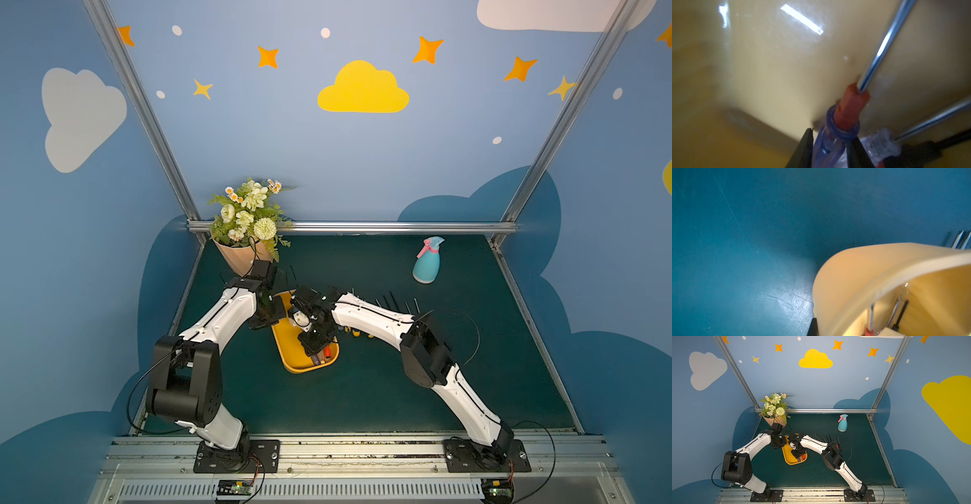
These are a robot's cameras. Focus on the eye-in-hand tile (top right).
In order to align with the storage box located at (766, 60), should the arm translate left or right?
Left
